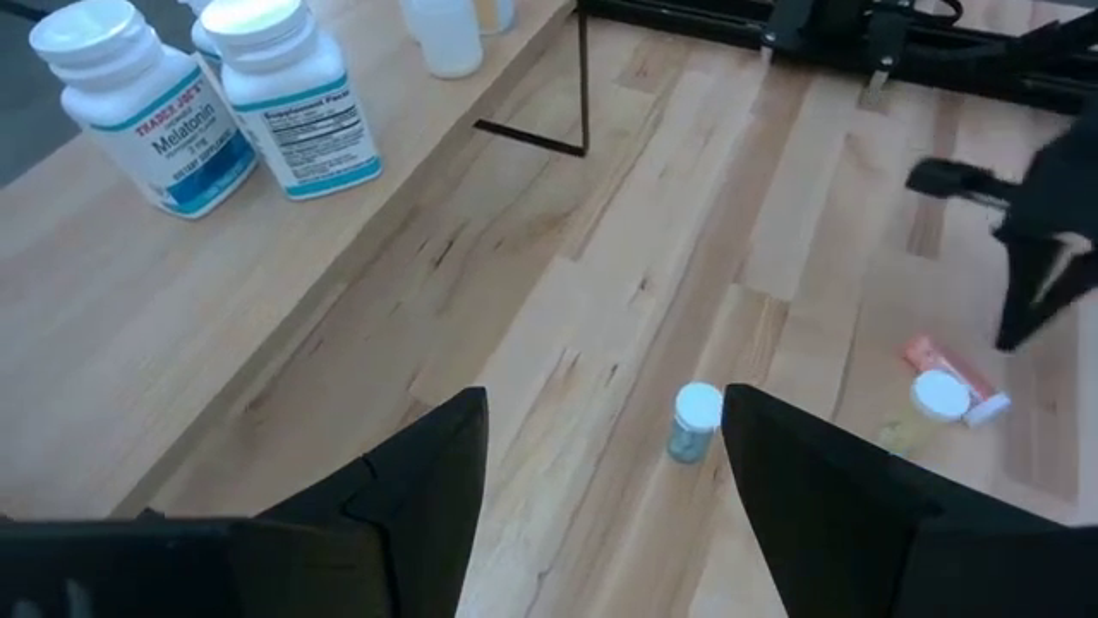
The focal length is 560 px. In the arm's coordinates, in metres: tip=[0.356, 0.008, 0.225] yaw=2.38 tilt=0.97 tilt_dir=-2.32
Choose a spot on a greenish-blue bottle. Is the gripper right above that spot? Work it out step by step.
Greenish-blue bottle: at (693, 421)
Going straight down, the gripper lands at: (586, 604)
Error right in the image ≈ 0.058 m
Error up in the image ≈ 0.076 m
Image right, in the arm's axes = (cos(yaw), sin(yaw)) = (cos(2.38), sin(2.38)) = (-0.724, 0.690)
Image up, in the arm's axes = (-sin(yaw), cos(yaw)) = (-0.690, -0.724)
Move = error right · image right + error up · image up = 0.058 · (-0.724, 0.690) + 0.076 · (-0.690, -0.724) = (-0.094, -0.015) m
Goal = tip + move = (0.356, 0.008) + (-0.094, -0.015) = (0.262, -0.007) m
Distance to move = √((-0.094)² + (-0.015)²) = 0.095 m
Lined up (within 0.02 m)? 0.095 ≥ 0.02, so no
